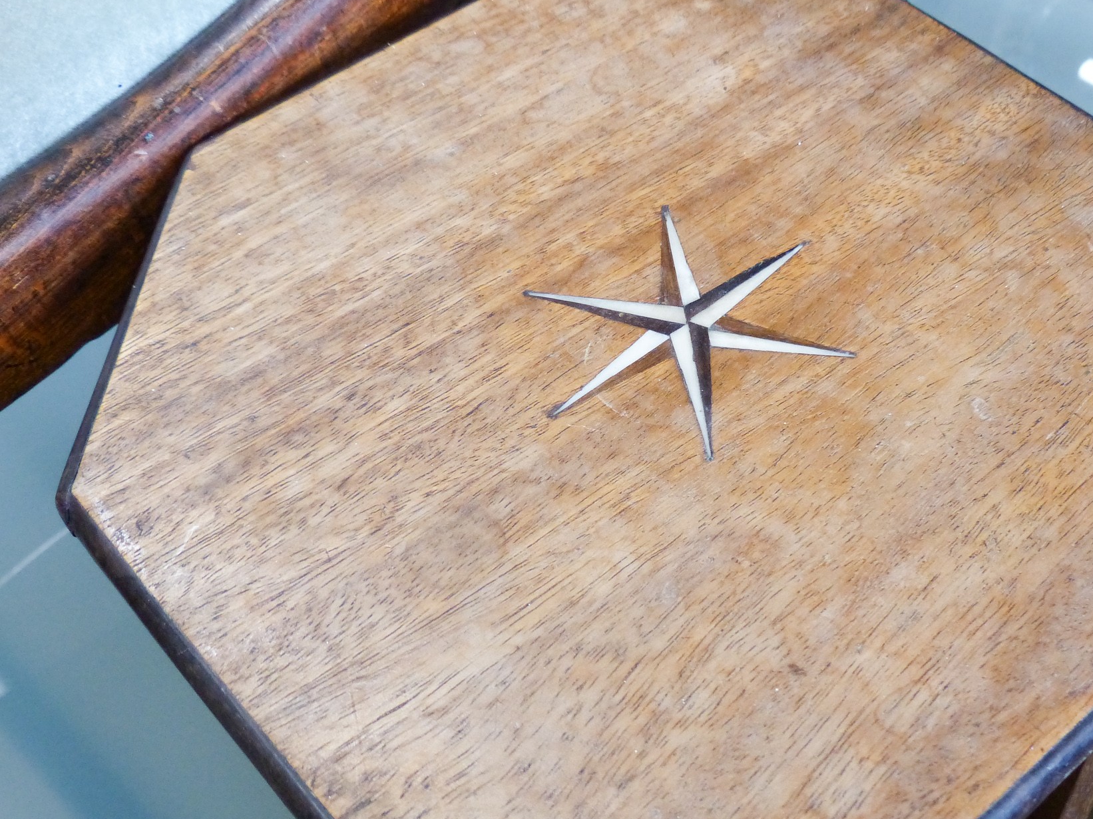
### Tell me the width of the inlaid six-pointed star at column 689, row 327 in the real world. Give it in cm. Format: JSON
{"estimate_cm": 11.2}

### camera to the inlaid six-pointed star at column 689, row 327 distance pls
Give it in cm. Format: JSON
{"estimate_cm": 64.2}

